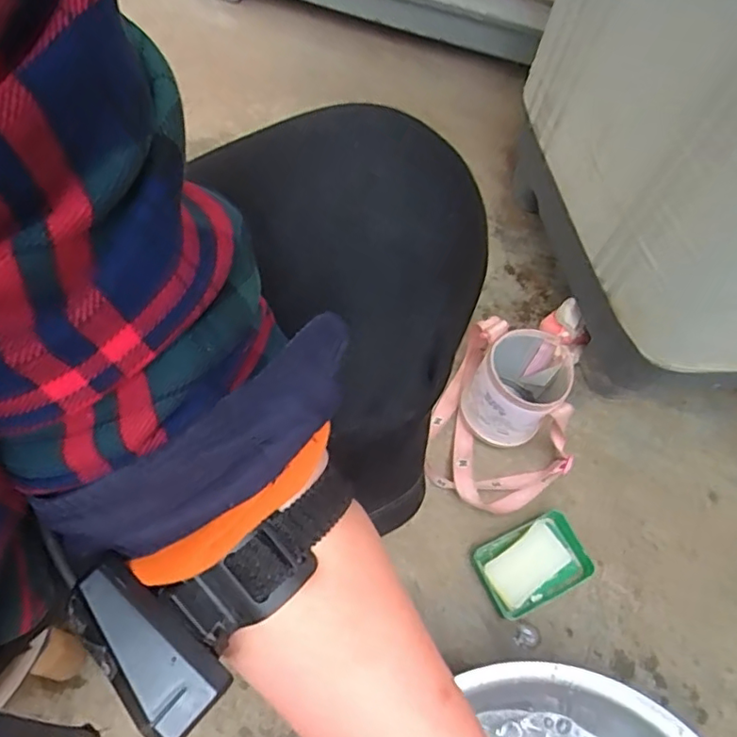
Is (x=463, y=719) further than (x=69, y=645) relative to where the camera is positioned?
No

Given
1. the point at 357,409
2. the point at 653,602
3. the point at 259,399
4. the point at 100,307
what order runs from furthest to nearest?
the point at 653,602 > the point at 357,409 > the point at 259,399 > the point at 100,307

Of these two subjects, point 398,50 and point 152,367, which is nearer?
point 152,367

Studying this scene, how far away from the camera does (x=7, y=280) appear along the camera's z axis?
0.146 metres

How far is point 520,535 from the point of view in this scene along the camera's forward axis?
624mm

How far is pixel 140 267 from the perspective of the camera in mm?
166

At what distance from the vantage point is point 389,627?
242 millimetres

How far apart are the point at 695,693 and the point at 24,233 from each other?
70.8 cm

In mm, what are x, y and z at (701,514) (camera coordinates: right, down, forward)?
(390, 170, 686)

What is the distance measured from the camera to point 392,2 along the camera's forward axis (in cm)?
93.0

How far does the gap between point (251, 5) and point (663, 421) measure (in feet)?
3.110

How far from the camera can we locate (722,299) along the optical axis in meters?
0.495

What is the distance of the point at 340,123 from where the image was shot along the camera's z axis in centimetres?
29.7

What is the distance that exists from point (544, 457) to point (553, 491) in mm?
41

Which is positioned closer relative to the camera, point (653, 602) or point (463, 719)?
point (463, 719)

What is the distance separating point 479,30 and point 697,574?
2.684 feet

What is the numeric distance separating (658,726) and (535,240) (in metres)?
0.592

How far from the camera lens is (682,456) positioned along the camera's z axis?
70.9 centimetres

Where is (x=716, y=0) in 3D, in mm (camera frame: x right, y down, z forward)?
(339, -358, 570)

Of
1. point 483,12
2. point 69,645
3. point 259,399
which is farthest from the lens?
point 483,12

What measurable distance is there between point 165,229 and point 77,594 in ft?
0.464

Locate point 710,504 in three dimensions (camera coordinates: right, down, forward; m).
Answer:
(0.403, 0.161, 0.691)

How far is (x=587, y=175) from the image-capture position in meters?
0.660
